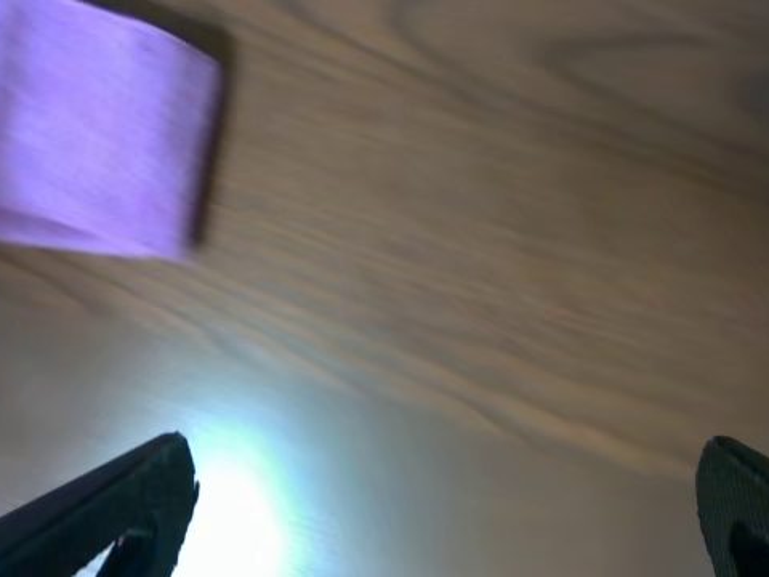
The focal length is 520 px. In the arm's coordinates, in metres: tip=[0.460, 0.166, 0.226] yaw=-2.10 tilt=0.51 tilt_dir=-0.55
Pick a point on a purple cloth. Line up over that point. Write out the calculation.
Purple cloth: at (74, 93)
Spot straight below the gripper: (435, 371)
Gap right in the picture ~ -0.217 m
Gap up in the picture ~ 0.166 m
Picture right, in the arm's axes = (cos(yaw), sin(yaw)) = (cos(-2.10), sin(-2.10)) = (-0.505, -0.863)
Picture up, in the arm's axes = (-sin(yaw), cos(yaw)) = (0.863, -0.505)
Move = gap right * picture right + gap up * picture up = -0.217 * (-0.505, -0.863) + 0.166 * (0.863, -0.505) = (0.253, 0.103) m
Target = tip + move = (0.460, 0.166) + (0.253, 0.103) = (0.713, 0.269) m
Length of the move = sqrt(0.253**2 + 0.103**2) = 0.273 m
Lined up already (within 0.02 m)? 0.273 >= 0.02, so no
